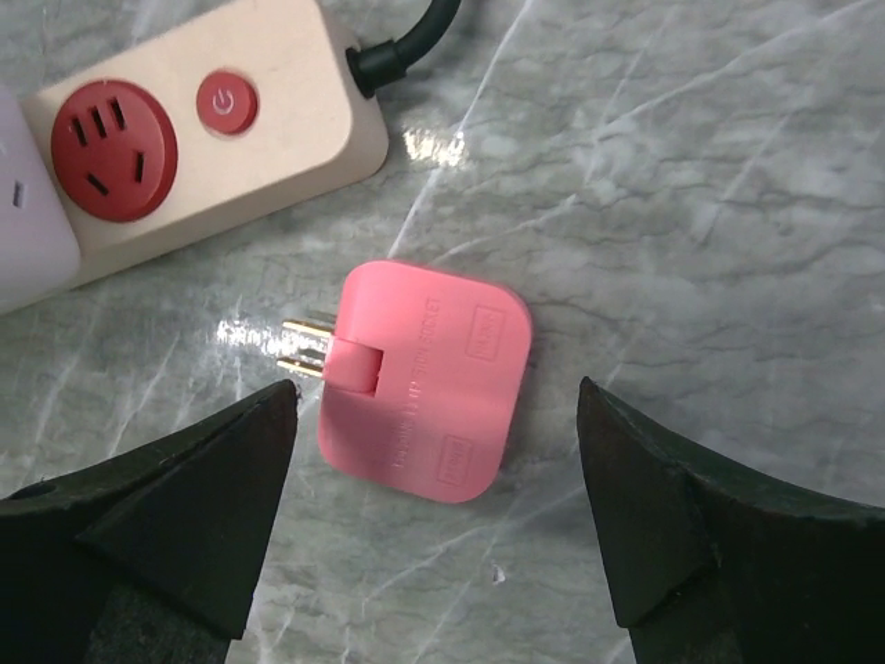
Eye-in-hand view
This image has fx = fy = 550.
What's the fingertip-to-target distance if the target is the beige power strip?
0.083 metres
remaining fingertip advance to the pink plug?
0.005 metres
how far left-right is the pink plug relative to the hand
Left by 0.003 metres
